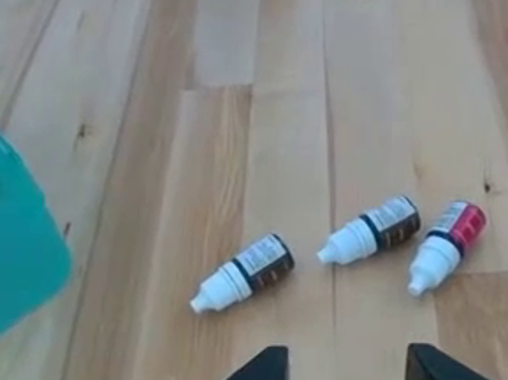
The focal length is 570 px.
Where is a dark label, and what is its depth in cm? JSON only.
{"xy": [266, 263], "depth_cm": 24.9}
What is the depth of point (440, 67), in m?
0.33
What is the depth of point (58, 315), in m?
0.27
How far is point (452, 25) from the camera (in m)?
0.35
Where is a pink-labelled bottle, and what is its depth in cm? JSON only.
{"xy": [454, 234], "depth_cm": 24.3}
